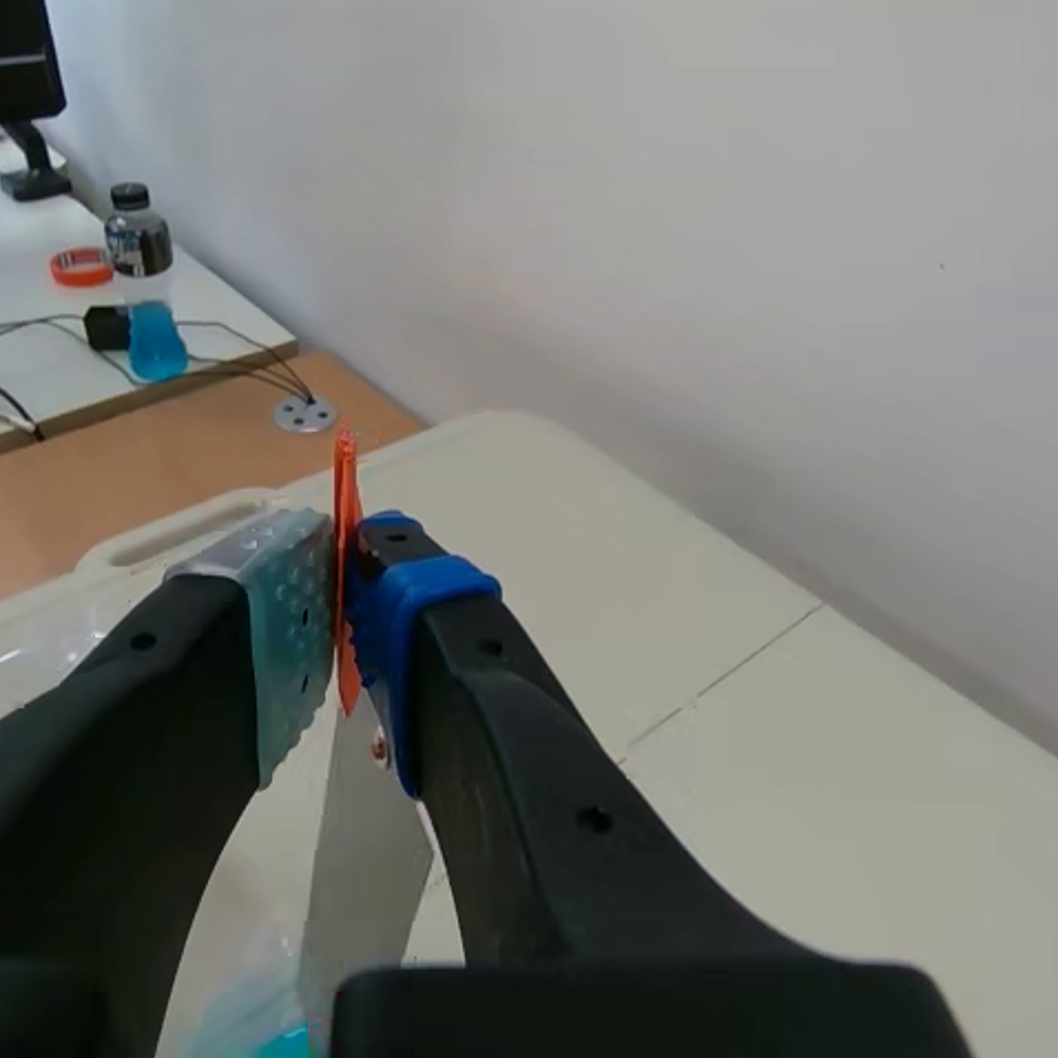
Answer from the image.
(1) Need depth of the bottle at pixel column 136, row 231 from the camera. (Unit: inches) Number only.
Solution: 36.7
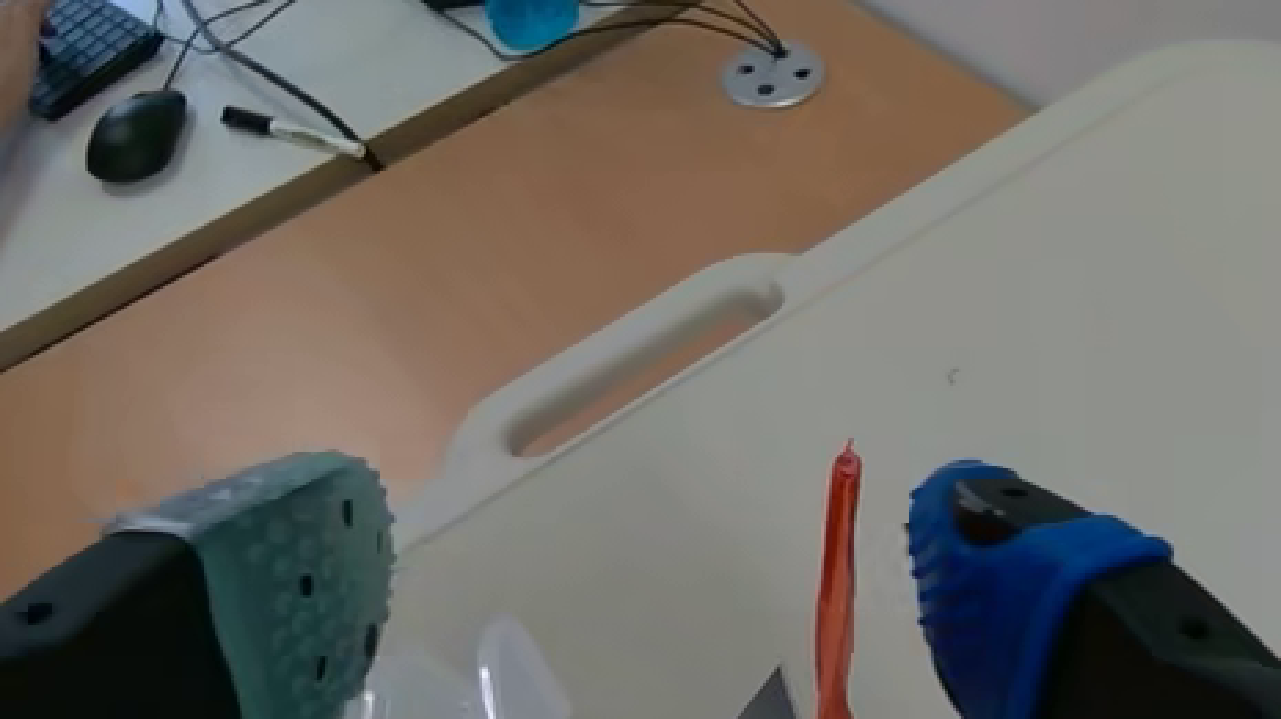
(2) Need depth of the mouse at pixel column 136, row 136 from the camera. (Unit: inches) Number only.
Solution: 31.1
